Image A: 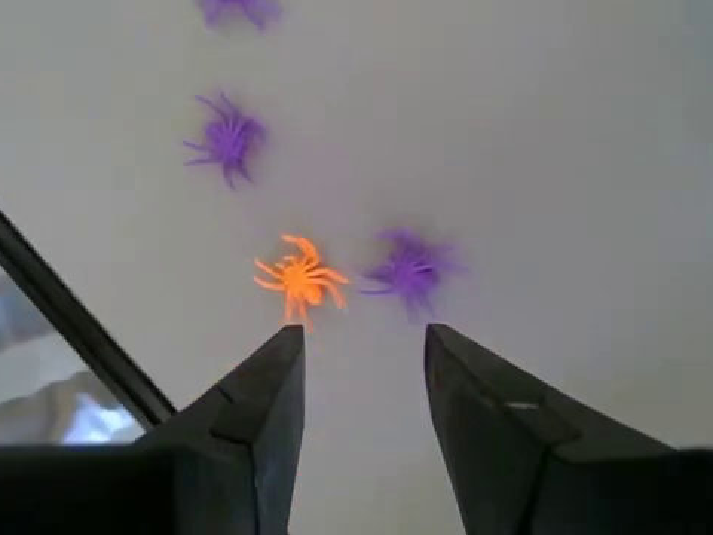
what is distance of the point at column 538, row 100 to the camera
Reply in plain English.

The camera is 14.0 cm from the point at column 538, row 100.

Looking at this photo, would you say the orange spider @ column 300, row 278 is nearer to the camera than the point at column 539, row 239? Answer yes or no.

no

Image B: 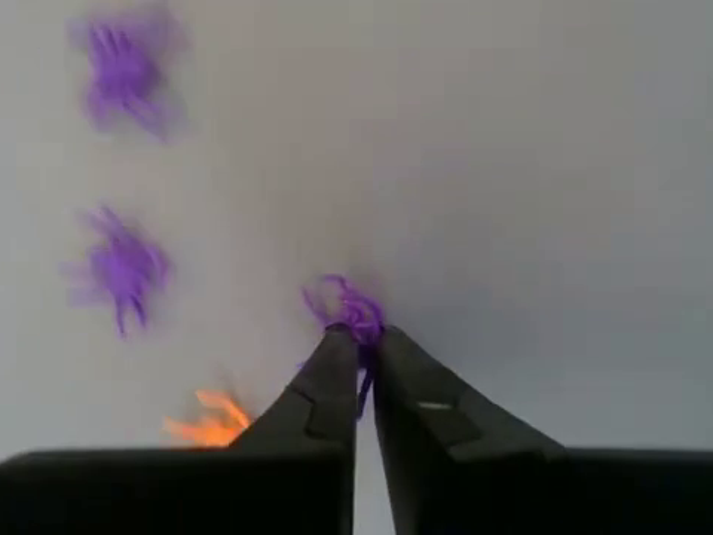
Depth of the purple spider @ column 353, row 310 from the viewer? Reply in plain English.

The camera is 11.0 cm from the purple spider @ column 353, row 310.

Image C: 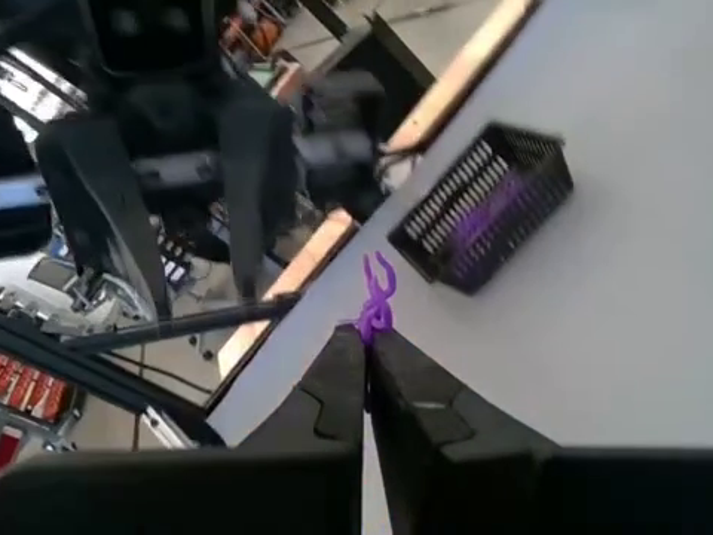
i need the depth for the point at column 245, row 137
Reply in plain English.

About 18.1 cm from the camera.

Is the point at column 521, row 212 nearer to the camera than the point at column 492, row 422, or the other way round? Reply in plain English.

The nearer one is the point at column 492, row 422.

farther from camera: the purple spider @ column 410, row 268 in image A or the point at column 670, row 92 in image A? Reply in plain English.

The purple spider @ column 410, row 268 in image A is farther.

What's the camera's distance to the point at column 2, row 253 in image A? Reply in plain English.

Maybe 20.5 cm.

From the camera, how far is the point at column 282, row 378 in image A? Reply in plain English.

7.4 cm from the camera.

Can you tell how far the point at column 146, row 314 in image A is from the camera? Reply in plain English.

Close to 19.7 cm.

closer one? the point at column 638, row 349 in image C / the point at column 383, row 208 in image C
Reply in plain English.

Going with the point at column 638, row 349 in image C.

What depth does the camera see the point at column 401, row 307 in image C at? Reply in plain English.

Its depth is about 49.9 cm.

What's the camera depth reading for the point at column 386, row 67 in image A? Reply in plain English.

It's roughly 14.8 cm from the lens.

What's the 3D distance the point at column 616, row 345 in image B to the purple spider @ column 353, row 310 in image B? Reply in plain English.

Straight line: 5.3 cm.

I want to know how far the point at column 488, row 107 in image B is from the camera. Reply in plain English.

I'd estimate 9.3 cm.

